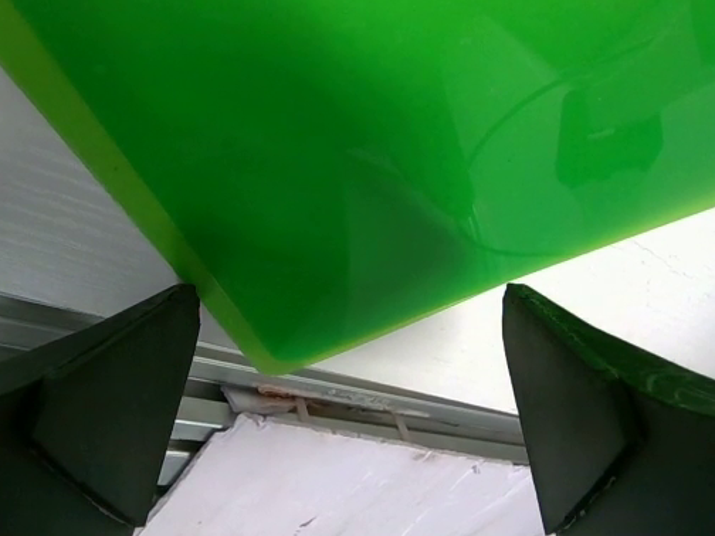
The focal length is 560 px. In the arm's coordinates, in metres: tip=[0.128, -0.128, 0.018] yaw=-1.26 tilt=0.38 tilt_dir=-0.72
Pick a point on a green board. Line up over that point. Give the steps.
Green board: at (369, 105)
Spot straight below the gripper: (337, 272)
Error right in the picture ≈ 0.010 m
Error up in the picture ≈ 0.049 m
Picture right, in the arm's axes = (cos(yaw), sin(yaw)) = (cos(-1.26), sin(-1.26)) = (0.306, -0.952)
Picture up, in the arm's axes = (-sin(yaw), cos(yaw)) = (0.952, 0.306)
Move = error right × picture right + error up × picture up = 0.010 × (0.306, -0.952) + 0.049 × (0.952, 0.306) = (0.050, 0.005) m
Target = tip + move = (0.128, -0.128) + (0.050, 0.005) = (0.178, -0.123) m
Distance to move = √(0.050² + 0.005²) = 0.050 m
Lined up before the move (within 0.02 m)? 0.050 ≥ 0.02, so no
